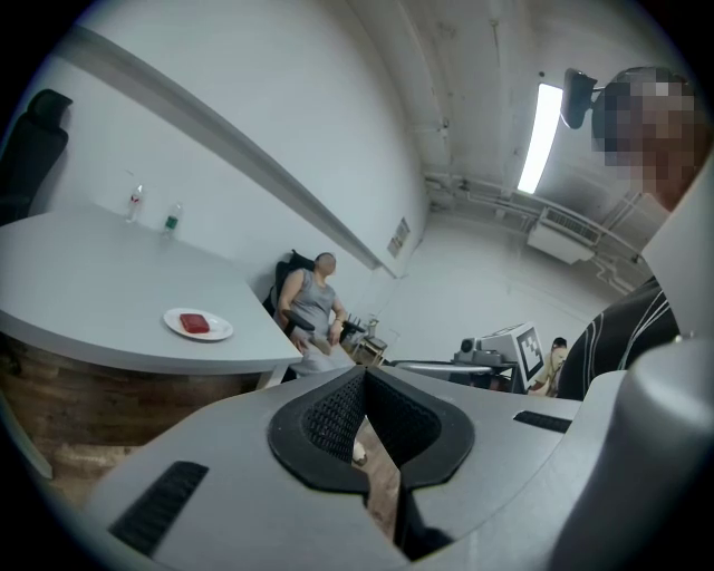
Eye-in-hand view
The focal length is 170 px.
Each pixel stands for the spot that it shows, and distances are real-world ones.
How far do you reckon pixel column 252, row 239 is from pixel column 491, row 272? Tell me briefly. Best guess: 2.98 m.
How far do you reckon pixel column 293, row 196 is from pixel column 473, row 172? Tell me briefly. Best guess: 2.27 m.
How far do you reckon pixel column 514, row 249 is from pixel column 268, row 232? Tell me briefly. Best guess: 3.26 m.
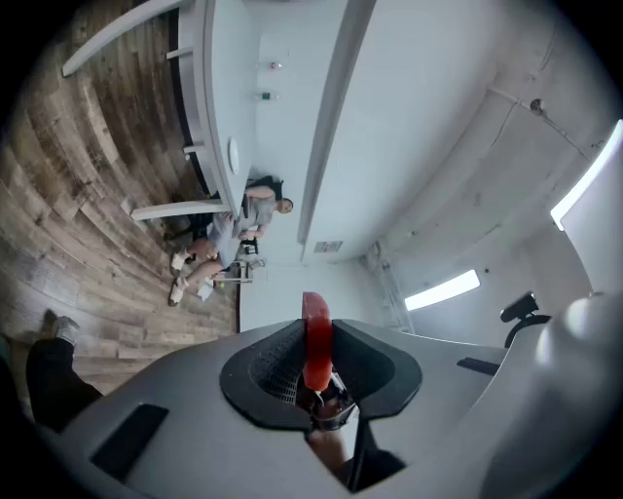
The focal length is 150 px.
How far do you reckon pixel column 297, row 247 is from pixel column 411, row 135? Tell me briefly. Best guess: 2.51 m.
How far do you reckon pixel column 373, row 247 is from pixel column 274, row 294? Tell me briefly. Best guess: 2.32 m.
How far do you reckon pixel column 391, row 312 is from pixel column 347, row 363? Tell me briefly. Best guess: 3.32 m.
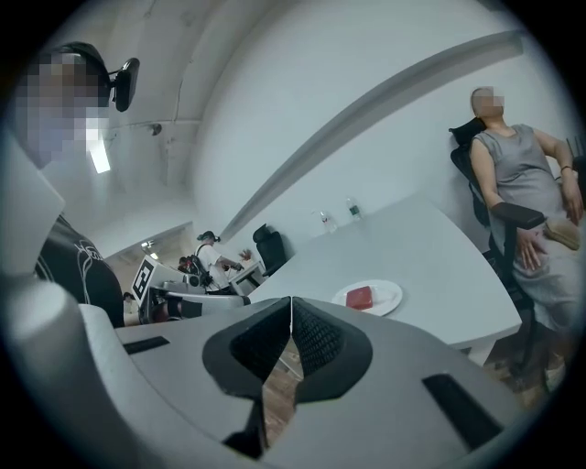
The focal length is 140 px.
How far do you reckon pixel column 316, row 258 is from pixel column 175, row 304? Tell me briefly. Best guess: 0.70 m.
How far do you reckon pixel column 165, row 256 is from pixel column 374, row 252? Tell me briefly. Best guess: 7.05 m.
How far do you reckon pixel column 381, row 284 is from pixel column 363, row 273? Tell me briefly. Best guess: 0.11 m.
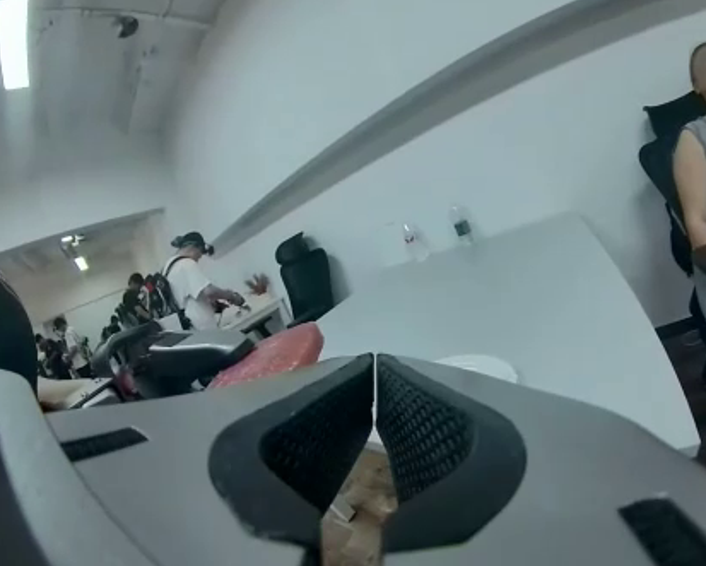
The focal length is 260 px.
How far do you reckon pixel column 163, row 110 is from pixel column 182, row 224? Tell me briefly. Best guess: 1.28 m.
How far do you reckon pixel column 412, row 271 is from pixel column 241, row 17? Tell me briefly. Best guess: 1.98 m.
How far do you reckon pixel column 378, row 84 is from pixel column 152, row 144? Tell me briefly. Best guess: 2.90 m.
